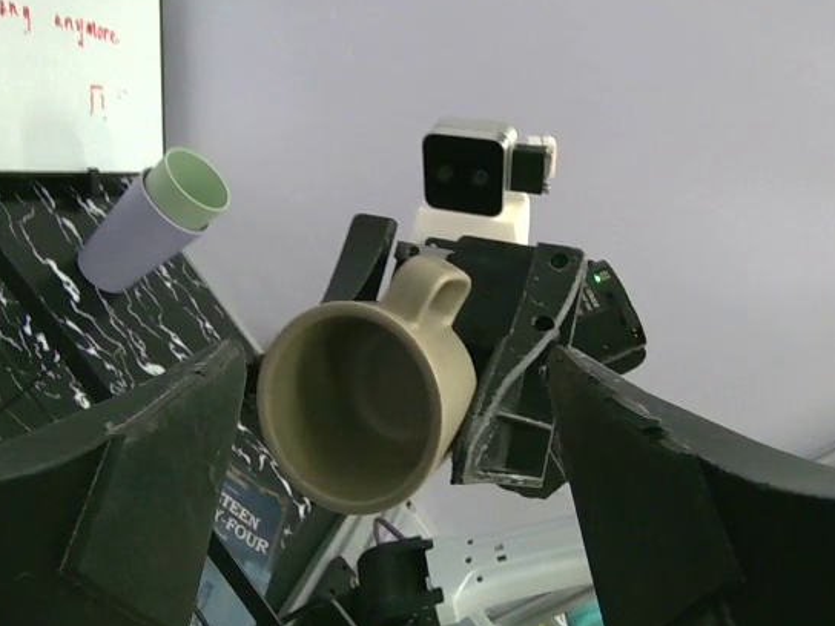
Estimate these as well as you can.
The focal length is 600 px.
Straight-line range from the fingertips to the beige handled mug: 68 millimetres.
